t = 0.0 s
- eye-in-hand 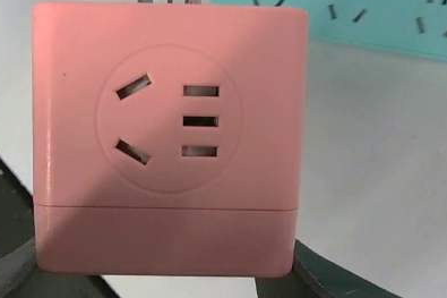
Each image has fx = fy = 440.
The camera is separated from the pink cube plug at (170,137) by 9 cm.
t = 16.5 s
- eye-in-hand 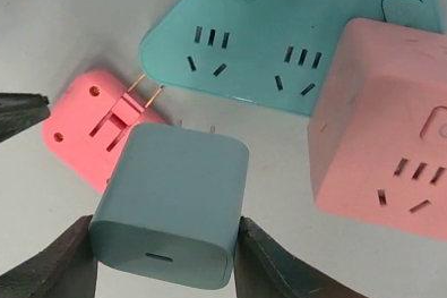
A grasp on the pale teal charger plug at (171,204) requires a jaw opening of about 4 cm.
